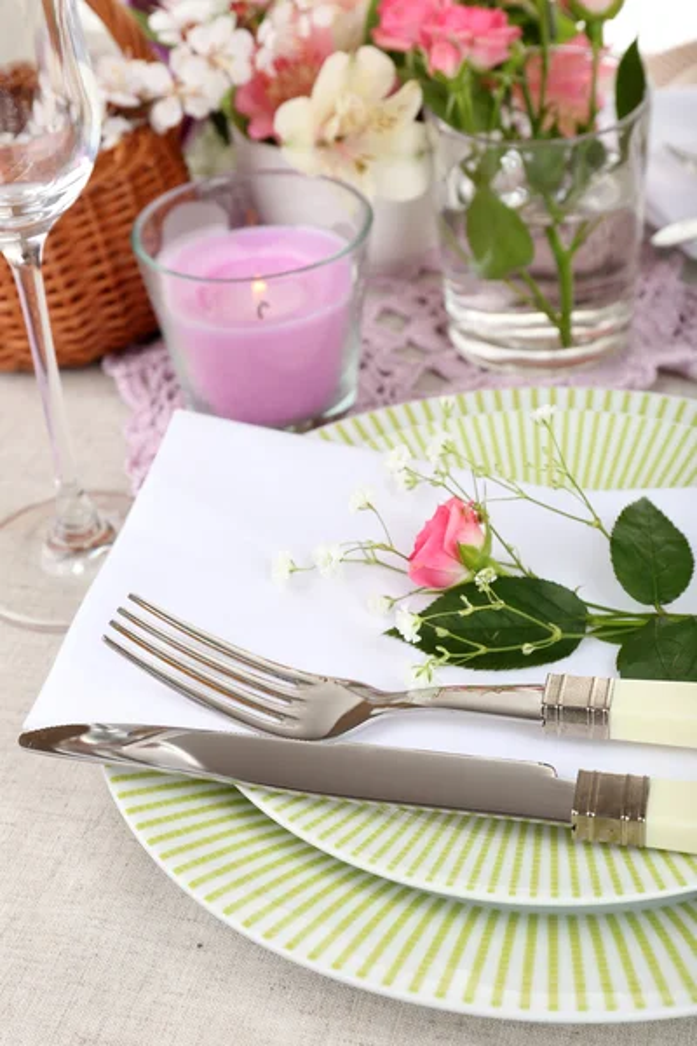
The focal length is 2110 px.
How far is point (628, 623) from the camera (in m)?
0.560
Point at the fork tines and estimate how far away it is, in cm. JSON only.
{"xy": [206, 666], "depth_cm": 55.2}
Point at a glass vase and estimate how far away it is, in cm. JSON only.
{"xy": [541, 243], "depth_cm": 70.2}
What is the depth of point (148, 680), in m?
0.556
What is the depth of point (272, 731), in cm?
53.6
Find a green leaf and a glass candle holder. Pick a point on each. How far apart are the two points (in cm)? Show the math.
Green leaf: at (506, 623), depth ≈ 55.8 cm
Glass candle holder: at (260, 293), depth ≈ 68.1 cm
Offset across the image ≈ 12.2 cm
Depth offset = 68.1 - 55.8 = 12.3 cm
Straight-line distance = sqrt(offset across the image^2 + depth offset^2) = sqrt(12.2^2 + 12.3^2) = 17.3 cm
